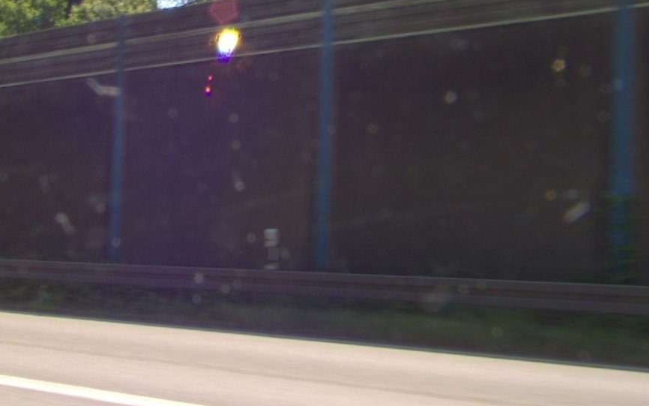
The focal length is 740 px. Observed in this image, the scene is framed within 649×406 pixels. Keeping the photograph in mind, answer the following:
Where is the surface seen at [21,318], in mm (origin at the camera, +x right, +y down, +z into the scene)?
(-4470, 1657, 10291)

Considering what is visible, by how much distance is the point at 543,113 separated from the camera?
1067cm

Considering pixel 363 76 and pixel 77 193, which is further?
pixel 77 193

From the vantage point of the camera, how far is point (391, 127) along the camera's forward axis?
11.4 meters

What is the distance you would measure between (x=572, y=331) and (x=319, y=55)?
5321 millimetres

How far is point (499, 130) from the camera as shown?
427 inches

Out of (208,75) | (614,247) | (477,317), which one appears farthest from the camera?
(208,75)

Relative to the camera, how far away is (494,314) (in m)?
9.97

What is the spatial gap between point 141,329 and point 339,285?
108 inches

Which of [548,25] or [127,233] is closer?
[548,25]

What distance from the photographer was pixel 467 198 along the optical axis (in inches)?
430

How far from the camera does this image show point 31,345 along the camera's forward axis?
8.13m

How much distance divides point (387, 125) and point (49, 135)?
6.59m

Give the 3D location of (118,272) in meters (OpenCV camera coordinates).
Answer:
(-3.24, 1.05, 11.29)

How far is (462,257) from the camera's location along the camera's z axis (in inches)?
430

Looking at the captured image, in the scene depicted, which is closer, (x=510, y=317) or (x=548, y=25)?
(x=510, y=317)

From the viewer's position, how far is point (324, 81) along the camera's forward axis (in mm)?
11817

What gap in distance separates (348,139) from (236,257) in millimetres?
2587

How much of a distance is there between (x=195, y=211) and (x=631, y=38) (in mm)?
6697

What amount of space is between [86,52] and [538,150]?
8124 mm

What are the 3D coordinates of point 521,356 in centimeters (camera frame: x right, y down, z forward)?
(209, 162, 863)

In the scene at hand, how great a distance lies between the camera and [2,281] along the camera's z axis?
41.9ft

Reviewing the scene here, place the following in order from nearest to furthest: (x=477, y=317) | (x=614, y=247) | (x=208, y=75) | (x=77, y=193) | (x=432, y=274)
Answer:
(x=477, y=317) → (x=614, y=247) → (x=432, y=274) → (x=208, y=75) → (x=77, y=193)
